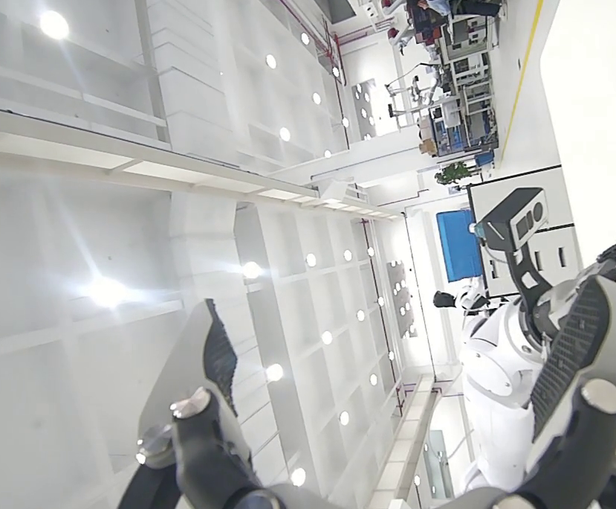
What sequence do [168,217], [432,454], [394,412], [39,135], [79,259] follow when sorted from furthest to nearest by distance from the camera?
[394,412] > [432,454] > [168,217] > [79,259] > [39,135]

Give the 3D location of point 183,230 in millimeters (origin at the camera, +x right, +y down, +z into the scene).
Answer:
(-1162, -226, 3634)

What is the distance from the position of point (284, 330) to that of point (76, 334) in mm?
2065

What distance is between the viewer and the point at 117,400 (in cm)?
301.5

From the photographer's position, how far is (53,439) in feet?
8.594

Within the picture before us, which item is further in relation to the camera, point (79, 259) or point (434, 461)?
point (434, 461)

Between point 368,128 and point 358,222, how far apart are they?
1.671 metres

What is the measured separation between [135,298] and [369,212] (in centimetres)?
392.2

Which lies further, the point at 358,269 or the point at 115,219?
the point at 358,269

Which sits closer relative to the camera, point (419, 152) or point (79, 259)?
point (79, 259)

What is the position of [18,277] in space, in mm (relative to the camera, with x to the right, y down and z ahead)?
(-2001, 159, 2715)

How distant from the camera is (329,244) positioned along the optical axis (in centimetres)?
562.8

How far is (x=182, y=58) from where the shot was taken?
403.5 cm

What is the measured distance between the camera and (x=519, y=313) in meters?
0.326

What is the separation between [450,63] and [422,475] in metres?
5.990

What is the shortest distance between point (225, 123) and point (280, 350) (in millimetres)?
2647

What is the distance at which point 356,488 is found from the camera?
4595 millimetres

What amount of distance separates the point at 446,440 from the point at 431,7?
232.11 inches

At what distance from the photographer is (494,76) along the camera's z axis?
4.688 m

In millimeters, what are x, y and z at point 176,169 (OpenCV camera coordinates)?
(-1161, -764, 3475)

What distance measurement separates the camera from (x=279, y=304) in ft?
14.451

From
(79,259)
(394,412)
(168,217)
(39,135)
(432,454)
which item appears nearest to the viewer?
(39,135)

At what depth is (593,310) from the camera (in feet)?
0.260
